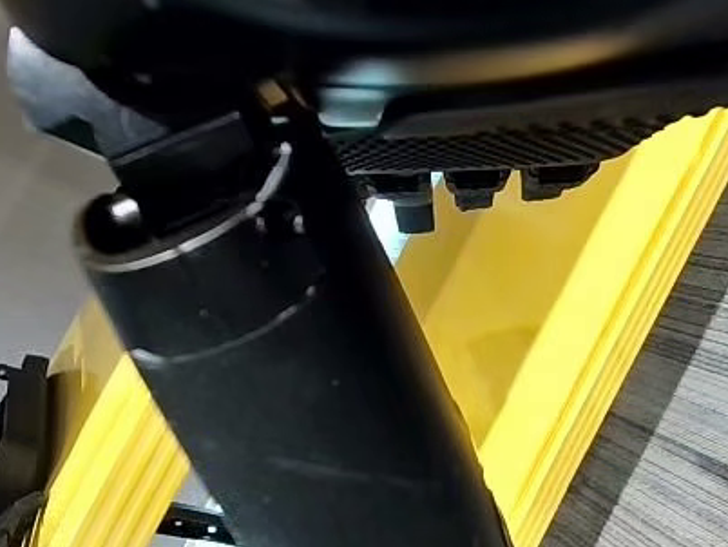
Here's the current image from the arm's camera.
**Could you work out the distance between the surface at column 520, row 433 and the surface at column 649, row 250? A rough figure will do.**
21 cm

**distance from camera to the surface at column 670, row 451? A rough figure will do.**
57 cm

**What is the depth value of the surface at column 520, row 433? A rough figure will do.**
51 cm

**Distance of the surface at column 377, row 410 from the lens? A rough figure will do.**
6 cm

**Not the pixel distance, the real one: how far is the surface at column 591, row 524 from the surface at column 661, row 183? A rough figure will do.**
40 cm

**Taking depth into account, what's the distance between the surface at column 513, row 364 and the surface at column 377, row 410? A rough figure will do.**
52 cm

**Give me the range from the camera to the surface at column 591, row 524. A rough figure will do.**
61 cm

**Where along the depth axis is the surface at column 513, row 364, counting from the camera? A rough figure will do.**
56 cm

